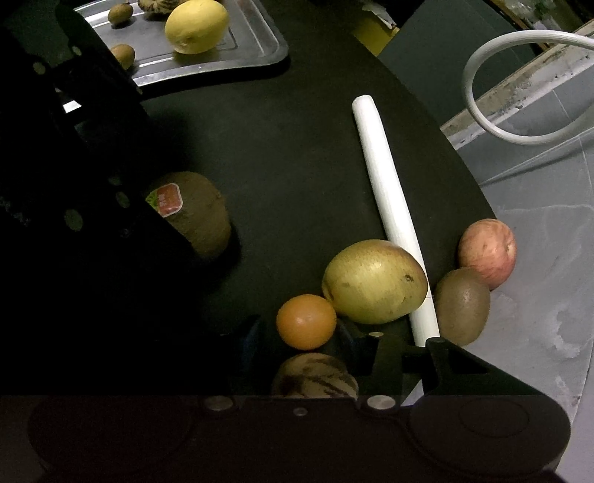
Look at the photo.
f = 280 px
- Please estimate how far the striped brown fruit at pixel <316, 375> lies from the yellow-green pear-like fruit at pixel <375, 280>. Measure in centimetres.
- about 6.2 centimetres
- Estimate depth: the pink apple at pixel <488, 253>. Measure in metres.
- about 0.206 metres
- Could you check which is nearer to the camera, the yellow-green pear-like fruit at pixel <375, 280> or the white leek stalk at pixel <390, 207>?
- the yellow-green pear-like fruit
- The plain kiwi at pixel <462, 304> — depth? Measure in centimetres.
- about 18.8 centimetres
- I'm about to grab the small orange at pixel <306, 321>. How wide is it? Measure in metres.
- about 0.035 metres
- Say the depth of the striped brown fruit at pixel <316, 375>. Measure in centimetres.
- about 13.7 centimetres
